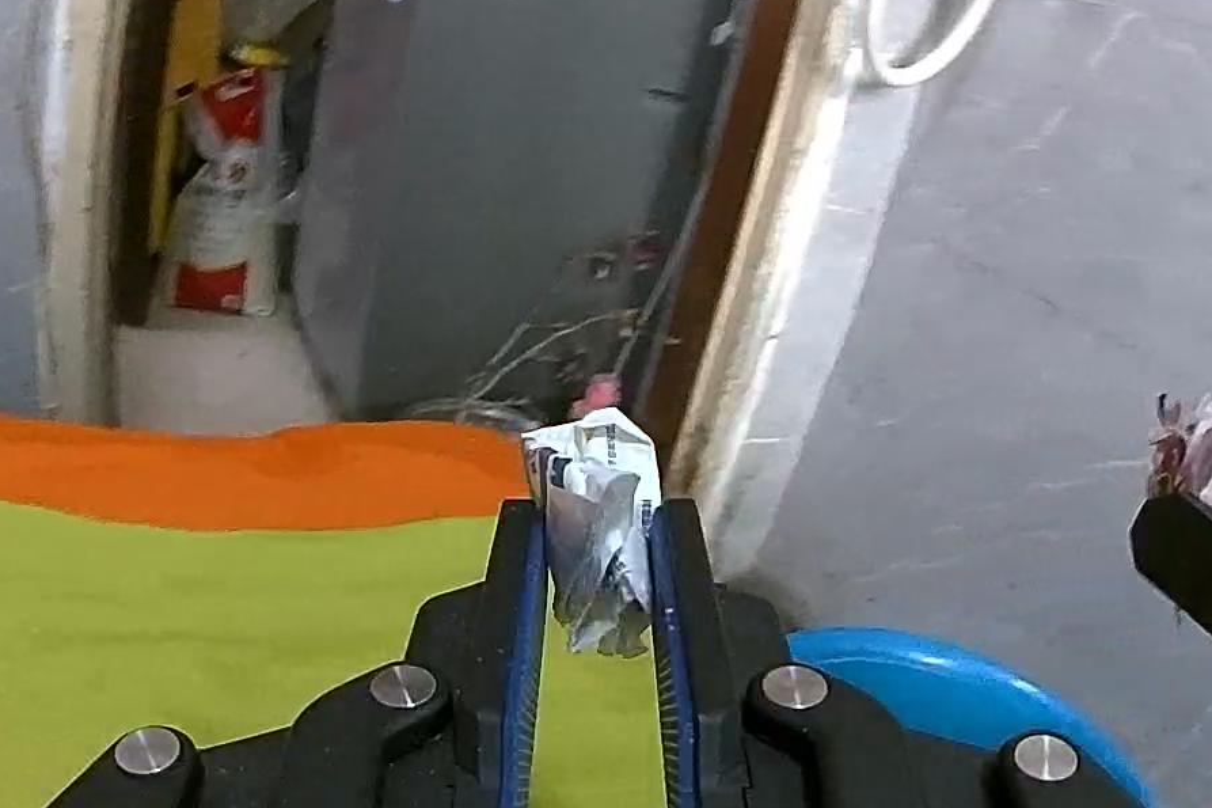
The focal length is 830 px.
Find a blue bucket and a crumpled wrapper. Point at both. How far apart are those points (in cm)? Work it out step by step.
Blue bucket: at (964, 667), depth: about 43.8 cm
Crumpled wrapper: at (596, 531), depth: about 11.3 cm
Difference in the image plane: about 29.4 cm
Depth difference = 43.8 - 11.3 = 32.5 cm
Straight-line distance = sqrt(difference in the image plane^2 + depth difference^2) = sqrt(29.4^2 + 32.5^2) = 43.8 cm
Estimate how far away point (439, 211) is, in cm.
111.8
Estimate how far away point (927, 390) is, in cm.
85.1
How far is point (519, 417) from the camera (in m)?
1.144
